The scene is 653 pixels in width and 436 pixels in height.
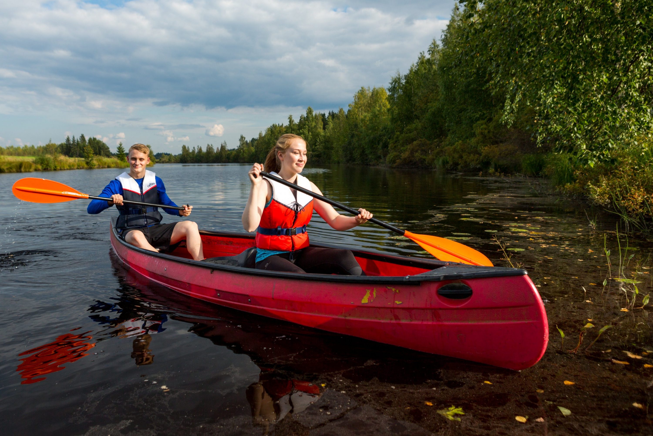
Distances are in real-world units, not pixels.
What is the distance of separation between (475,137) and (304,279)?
972 inches

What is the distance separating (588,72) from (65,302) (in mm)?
8669

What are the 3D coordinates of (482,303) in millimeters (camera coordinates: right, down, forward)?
(1037, 570, 2666)

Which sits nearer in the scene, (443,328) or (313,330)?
(443,328)

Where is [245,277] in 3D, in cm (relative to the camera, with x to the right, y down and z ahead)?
(-79, 58, 390)

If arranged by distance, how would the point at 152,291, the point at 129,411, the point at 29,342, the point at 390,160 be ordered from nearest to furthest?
the point at 129,411
the point at 29,342
the point at 152,291
the point at 390,160

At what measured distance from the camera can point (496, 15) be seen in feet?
29.0

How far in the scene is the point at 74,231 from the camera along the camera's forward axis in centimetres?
855

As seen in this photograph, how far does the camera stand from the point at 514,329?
2.63 meters

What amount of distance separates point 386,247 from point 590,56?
516 centimetres

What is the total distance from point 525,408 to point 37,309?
14.9ft

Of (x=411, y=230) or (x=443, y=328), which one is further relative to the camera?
(x=411, y=230)

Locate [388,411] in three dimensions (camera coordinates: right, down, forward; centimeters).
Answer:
(37, 116, 240)

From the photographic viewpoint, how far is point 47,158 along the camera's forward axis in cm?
3688

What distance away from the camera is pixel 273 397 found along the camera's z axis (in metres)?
2.59

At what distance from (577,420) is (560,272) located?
3056 mm

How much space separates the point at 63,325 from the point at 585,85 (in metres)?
8.40

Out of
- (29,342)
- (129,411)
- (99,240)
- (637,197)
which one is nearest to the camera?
(129,411)

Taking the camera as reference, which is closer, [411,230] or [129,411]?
[129,411]

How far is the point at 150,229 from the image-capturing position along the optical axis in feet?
18.8

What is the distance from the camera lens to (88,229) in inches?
354

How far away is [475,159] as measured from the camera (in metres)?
25.9

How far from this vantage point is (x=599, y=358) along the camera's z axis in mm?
2855
